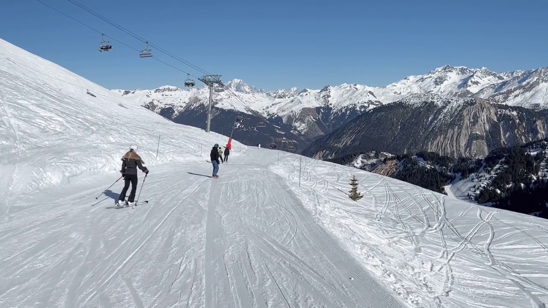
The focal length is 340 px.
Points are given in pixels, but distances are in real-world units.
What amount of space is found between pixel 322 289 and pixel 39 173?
1312 centimetres

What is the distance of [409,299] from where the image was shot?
7.75m

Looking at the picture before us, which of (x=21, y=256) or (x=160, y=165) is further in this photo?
(x=160, y=165)

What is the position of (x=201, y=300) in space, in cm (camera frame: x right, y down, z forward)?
(-139, 279, 646)

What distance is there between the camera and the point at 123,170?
1235 cm

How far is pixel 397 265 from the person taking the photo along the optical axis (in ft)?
34.9

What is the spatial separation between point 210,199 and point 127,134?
16.1 meters

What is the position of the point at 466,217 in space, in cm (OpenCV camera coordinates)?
(1152, 381, 2033)

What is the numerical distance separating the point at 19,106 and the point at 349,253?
21703mm

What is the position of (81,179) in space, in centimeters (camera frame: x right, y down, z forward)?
(-921, 124, 1625)

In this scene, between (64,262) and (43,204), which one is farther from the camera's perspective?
(43,204)

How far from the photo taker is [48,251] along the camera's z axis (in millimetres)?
8078

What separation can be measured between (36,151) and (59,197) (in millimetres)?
5318

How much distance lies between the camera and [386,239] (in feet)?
46.6

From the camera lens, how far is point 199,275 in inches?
292

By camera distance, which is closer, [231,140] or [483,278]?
[483,278]

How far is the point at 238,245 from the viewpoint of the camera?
9.36 meters

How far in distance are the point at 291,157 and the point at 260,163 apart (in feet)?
35.0

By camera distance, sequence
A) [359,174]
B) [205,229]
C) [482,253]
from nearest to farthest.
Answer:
[205,229] < [482,253] < [359,174]

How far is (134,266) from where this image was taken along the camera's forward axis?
7695 millimetres

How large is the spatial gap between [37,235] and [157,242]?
312 centimetres

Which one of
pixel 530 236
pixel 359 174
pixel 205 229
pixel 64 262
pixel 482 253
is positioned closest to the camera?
pixel 64 262

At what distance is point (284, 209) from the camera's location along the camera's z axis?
13.9 meters
